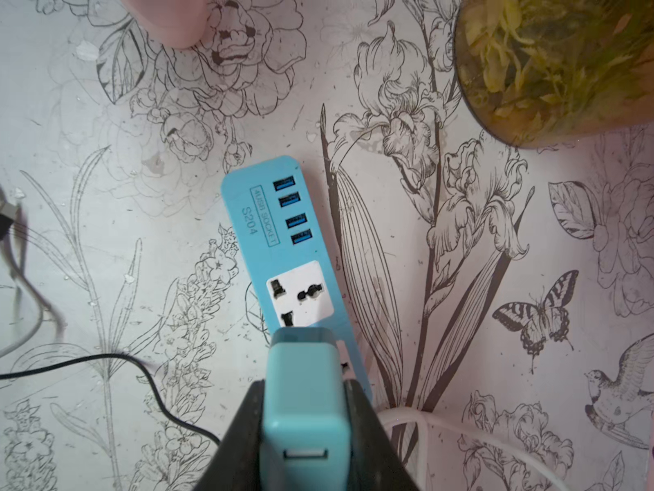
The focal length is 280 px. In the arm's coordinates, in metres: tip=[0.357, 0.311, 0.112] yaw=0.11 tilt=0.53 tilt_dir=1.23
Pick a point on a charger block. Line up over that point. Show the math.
Charger block: at (263, 191)
Going straight down, the gripper lands at: (305, 398)
Offset right in the image ≈ -0.009 m
Offset up in the image ≈ 0.077 m
Image right, in the arm's axes = (cos(yaw), sin(yaw)) = (cos(0.11), sin(0.11)) = (0.994, 0.110)
Image up, in the arm's axes = (-sin(yaw), cos(yaw)) = (-0.110, 0.994)
Move = offset right × image right + offset up × image up = -0.009 × (0.994, 0.110) + 0.077 × (-0.110, 0.994) = (-0.017, 0.076) m
New position = tip + move = (0.357, 0.311) + (-0.017, 0.076) = (0.340, 0.387) m
Length of the move = √((-0.017)² + 0.076²) = 0.078 m
Lined up before the move (within 0.02 m)? 0.078 ≥ 0.02, so no
